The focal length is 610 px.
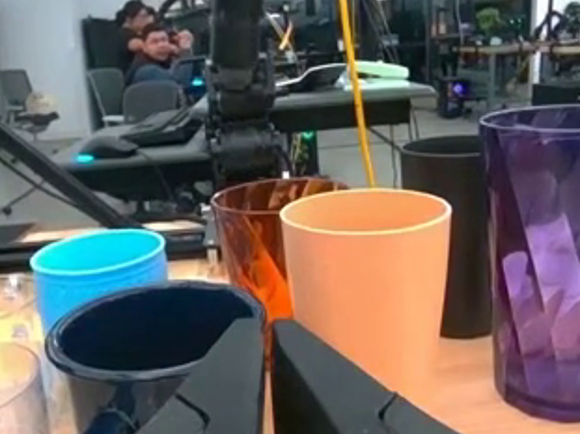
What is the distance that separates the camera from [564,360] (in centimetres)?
33.0

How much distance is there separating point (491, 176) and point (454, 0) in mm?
4880

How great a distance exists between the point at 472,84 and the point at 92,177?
163.18 inches

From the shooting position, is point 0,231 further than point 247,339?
Yes

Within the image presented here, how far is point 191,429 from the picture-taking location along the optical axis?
65 millimetres

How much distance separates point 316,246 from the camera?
255mm

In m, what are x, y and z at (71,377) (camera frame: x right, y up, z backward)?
(-0.088, -0.064, -0.233)

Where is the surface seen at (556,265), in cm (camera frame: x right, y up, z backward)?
(12.8, -2.4, -31.2)

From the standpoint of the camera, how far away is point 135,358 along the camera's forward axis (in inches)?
12.43

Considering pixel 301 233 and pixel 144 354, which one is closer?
pixel 301 233

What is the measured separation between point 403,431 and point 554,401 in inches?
12.07

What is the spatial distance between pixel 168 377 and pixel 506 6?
5.12m

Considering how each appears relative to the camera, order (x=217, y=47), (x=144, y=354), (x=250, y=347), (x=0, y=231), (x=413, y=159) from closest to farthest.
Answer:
1. (x=250, y=347)
2. (x=144, y=354)
3. (x=413, y=159)
4. (x=217, y=47)
5. (x=0, y=231)

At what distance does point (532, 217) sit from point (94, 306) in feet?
0.73

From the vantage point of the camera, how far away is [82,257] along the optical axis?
40.8 cm

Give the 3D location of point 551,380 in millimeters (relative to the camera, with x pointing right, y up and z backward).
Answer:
(136, -87, -334)

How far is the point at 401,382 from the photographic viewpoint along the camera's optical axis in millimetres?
284

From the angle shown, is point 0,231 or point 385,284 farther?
point 0,231

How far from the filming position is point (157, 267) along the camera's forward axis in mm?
379

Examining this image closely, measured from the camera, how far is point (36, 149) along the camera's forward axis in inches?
28.45

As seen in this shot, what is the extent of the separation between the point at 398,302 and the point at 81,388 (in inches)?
5.43

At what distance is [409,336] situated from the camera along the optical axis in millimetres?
278

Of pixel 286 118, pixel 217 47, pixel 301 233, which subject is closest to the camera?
pixel 301 233
